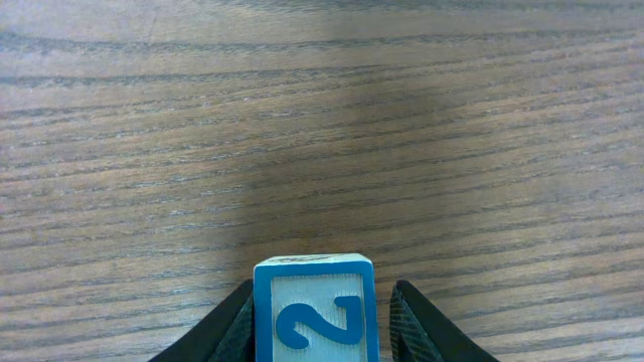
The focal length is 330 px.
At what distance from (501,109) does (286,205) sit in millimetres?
85

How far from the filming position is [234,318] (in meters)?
0.07

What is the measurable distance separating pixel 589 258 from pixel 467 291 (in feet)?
0.14

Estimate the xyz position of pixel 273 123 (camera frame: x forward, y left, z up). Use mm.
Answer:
(117, 18, 21)

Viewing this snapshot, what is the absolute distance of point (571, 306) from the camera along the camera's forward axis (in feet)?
0.35

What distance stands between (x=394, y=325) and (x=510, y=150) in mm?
74

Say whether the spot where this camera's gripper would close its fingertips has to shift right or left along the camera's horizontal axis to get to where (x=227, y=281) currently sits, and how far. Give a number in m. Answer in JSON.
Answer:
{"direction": "left", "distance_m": 0.031}

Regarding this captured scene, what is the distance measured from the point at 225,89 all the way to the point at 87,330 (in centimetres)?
9.2

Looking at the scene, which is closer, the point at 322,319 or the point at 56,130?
the point at 322,319

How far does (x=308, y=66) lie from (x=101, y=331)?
11.4cm

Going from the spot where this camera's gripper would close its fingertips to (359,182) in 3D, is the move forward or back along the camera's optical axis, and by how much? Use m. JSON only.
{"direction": "forward", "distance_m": 0.018}

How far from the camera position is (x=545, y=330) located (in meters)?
0.11

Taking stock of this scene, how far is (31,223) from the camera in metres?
0.11

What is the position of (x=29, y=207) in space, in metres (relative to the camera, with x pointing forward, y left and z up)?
(0.111, 0.101, -0.009)

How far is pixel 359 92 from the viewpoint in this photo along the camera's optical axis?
4.67 inches

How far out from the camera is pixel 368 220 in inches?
4.39

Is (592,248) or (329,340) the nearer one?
(329,340)

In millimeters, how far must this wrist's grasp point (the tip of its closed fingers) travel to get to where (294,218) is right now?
28

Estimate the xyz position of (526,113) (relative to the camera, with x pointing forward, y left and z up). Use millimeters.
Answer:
(118, -74, 25)

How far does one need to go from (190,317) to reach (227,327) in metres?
0.05

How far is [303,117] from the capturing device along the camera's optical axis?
11.7 cm

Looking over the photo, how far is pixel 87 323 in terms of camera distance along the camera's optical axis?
0.10 metres

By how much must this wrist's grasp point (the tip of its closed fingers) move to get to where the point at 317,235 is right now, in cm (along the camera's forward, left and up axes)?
(1.5, 0.1, 1.5)

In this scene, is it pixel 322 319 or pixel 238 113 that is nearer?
pixel 322 319

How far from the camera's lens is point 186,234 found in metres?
0.11
